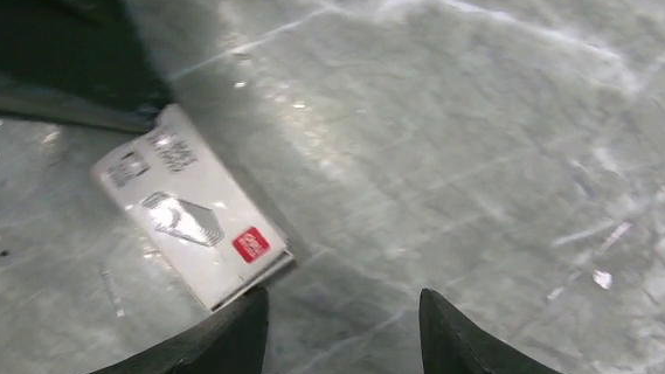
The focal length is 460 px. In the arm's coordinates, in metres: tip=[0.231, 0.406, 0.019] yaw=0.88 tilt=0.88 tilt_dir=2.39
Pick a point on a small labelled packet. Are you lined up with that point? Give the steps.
Small labelled packet: at (164, 177)
Spot straight below the gripper: (340, 299)
Offset right in the picture ~ -0.053 m
Offset up in the picture ~ 0.038 m
Picture right, in the arm's axes = (cos(yaw), sin(yaw)) = (cos(0.88), sin(0.88)) = (0.637, 0.771)
Picture up, in the arm's axes = (-sin(yaw), cos(yaw)) = (-0.771, 0.637)
Move = offset right * picture right + offset up * picture up = -0.053 * (0.637, 0.771) + 0.038 * (-0.771, 0.637) = (-0.063, -0.017) m
Target = tip + move = (0.231, 0.406) + (-0.063, -0.017) = (0.168, 0.389) m
Length of the move = sqrt((-0.063)**2 + (-0.017)**2) = 0.065 m
Lined up (within 0.02 m)? 0.065 >= 0.02, so no
